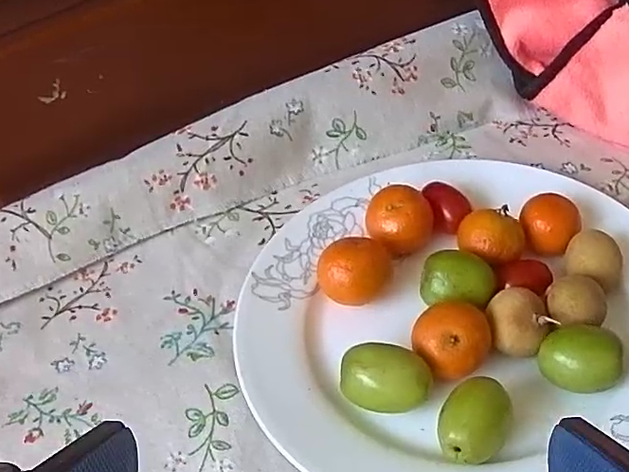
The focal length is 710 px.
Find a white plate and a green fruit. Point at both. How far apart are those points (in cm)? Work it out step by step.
White plate: at (383, 462), depth ≈ 25.6 cm
Green fruit: at (378, 375), depth ≈ 26.5 cm
Difference in the image plane ≈ 3.2 cm
Depth difference = 26.5 - 25.6 = 0.9 cm
Distance = sqrt(difference in the image plane^2 + depth difference^2) = sqrt(3.2^2 + 0.9^2) = 3.3 cm
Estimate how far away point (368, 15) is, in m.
0.399
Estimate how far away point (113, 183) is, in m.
0.358
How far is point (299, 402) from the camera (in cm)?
27.8
